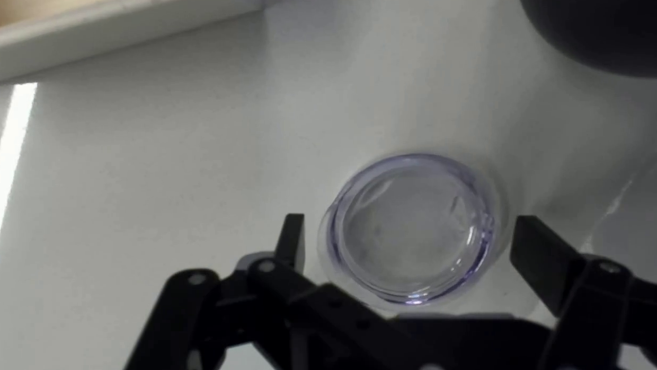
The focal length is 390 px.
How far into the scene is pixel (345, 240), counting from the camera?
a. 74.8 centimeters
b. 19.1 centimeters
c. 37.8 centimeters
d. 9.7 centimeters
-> b
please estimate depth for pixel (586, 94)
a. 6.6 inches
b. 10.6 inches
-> a
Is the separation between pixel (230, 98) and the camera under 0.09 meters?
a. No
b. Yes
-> a
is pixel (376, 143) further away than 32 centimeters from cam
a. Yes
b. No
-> b
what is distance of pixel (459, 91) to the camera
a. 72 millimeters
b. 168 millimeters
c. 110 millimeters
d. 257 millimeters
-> b
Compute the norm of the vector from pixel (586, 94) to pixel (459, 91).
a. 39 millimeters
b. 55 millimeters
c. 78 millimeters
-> b
